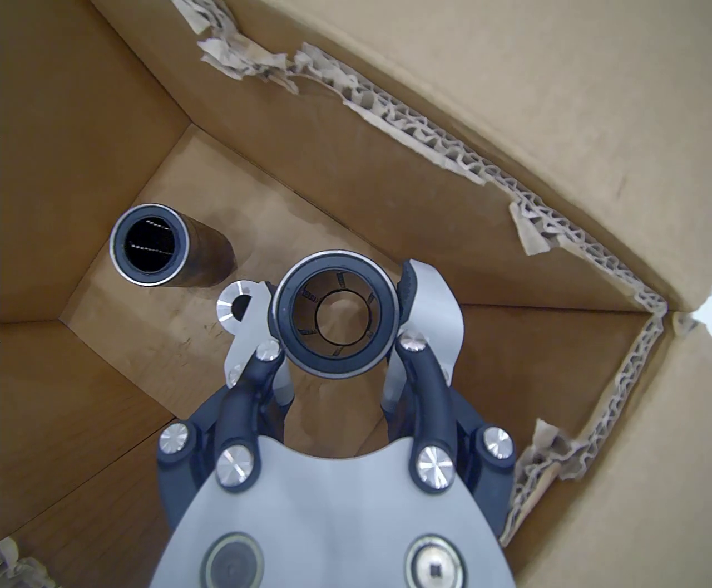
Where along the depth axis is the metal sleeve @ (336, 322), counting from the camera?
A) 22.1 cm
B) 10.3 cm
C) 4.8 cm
A
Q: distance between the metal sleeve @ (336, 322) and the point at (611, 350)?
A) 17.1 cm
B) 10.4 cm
A
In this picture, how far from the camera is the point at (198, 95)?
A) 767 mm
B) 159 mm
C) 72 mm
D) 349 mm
B
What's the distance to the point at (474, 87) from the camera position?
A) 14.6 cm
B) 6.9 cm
B
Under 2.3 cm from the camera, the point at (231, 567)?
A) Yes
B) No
B
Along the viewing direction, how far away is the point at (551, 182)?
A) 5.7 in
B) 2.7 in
B
